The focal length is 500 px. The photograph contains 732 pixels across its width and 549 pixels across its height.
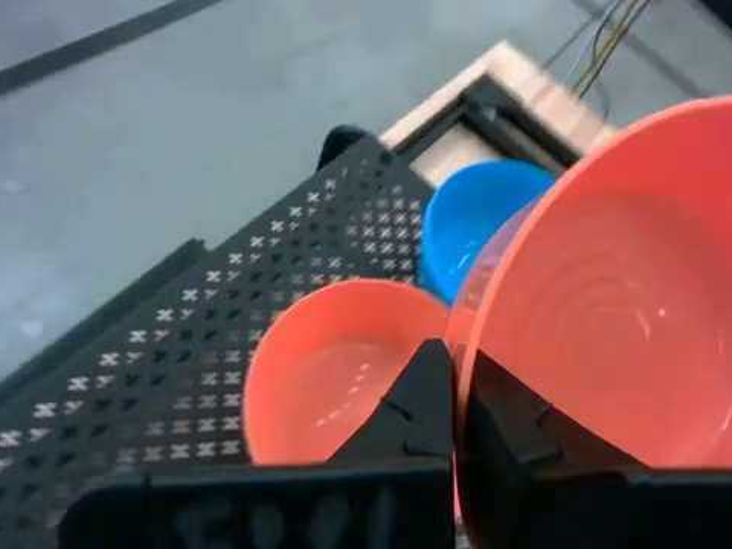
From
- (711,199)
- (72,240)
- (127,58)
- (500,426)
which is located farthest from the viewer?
(127,58)

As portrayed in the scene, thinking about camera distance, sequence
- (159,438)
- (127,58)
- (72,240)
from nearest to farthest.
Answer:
(159,438) < (72,240) < (127,58)

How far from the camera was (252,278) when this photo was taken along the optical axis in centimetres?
28.4

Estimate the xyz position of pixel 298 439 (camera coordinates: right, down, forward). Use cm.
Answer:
(-3.2, 8.0, 24.2)

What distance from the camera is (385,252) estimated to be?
0.312 metres

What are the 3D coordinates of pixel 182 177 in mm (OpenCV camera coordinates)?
(-515, -274, 1449)

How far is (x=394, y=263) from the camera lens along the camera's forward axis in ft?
1.016

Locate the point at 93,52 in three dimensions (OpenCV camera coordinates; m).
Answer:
(-0.821, -0.674, 1.576)

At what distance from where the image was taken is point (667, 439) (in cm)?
14.1

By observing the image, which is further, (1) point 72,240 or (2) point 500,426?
(1) point 72,240

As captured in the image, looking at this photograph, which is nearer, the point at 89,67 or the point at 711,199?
the point at 711,199

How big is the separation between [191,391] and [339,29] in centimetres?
190.4

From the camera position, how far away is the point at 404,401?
7.5 cm

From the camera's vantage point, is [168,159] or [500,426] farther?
[168,159]

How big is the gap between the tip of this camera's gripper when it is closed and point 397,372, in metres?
0.165

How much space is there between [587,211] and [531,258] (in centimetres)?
2.0

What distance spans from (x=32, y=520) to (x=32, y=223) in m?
1.298

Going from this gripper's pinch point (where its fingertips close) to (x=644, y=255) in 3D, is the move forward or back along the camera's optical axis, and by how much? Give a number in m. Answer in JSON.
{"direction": "forward", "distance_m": 0.027}

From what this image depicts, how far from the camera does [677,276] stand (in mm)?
138

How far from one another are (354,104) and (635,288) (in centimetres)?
169.9

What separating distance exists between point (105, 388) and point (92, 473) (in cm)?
3.8

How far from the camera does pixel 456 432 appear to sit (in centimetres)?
8.5

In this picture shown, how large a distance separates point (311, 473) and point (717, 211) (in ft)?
0.466

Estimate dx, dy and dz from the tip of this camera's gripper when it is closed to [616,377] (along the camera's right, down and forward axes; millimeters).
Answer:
(54, 10, 31)

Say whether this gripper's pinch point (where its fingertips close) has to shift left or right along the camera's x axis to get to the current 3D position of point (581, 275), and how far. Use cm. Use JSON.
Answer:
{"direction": "right", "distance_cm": 4.0}

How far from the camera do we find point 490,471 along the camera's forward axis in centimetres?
7.2

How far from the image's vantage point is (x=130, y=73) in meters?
1.568
